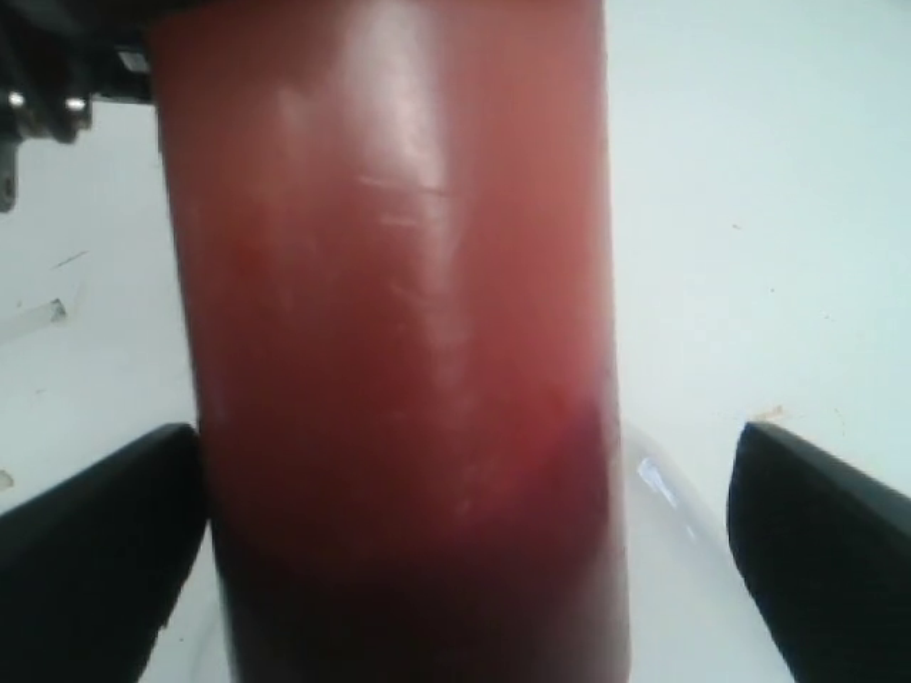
### How much do the fingers need to go left or right to get in line with the bottle near <400, 355>? (Unit: cm)
0.8 cm to the left.

### Estimate the camera's range to the bottle near <400, 355>. (Unit: cm)
Approximately 8.6 cm.

